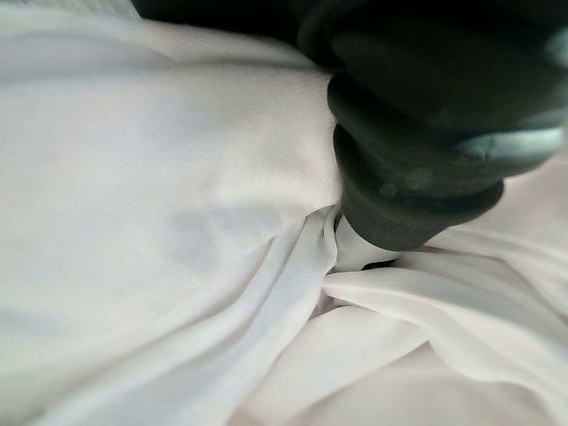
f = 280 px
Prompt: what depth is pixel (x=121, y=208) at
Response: Pixel (x=121, y=208) sits about 7.9cm away.

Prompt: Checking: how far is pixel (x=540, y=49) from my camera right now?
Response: Approximately 4.0cm.

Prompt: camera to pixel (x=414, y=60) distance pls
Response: Pixel (x=414, y=60) sits about 6.3cm away.

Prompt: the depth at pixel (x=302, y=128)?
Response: Roughly 7.3cm from the viewpoint.

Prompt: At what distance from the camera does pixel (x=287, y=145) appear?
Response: About 7.1cm from the camera.

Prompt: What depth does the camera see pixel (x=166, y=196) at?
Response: Around 7.4cm.

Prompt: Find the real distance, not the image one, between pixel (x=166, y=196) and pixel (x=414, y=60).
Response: The distance is about 6.9cm.

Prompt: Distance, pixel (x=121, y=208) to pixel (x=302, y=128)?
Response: The distance is about 5.6cm.

